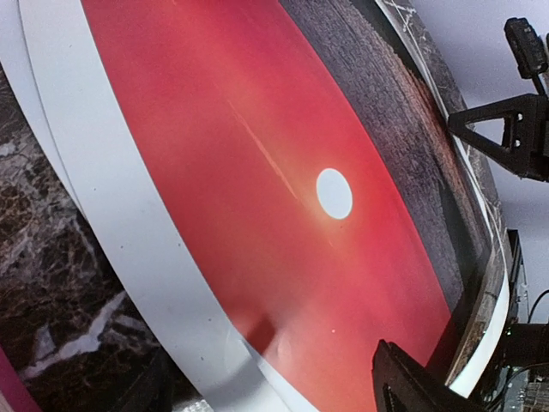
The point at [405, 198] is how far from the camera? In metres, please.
0.182 metres
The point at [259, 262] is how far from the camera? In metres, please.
0.118 metres
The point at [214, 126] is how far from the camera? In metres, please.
0.116 metres
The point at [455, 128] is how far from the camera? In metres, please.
0.211 metres
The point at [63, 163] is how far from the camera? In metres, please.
0.083 metres
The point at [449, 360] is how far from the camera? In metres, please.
0.202 metres
